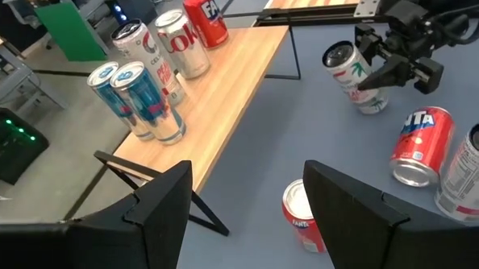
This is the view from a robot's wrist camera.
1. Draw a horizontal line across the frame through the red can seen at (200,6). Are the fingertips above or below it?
In the frame, the fingertips are below the red can seen at (200,6).
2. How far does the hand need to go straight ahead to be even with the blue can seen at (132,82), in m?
It's 0.208 m.
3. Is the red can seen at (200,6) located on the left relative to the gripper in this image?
yes
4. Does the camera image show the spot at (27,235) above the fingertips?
No.
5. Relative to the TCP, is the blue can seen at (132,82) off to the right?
no
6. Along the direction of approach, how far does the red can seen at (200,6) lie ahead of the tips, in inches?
15.1 in more.
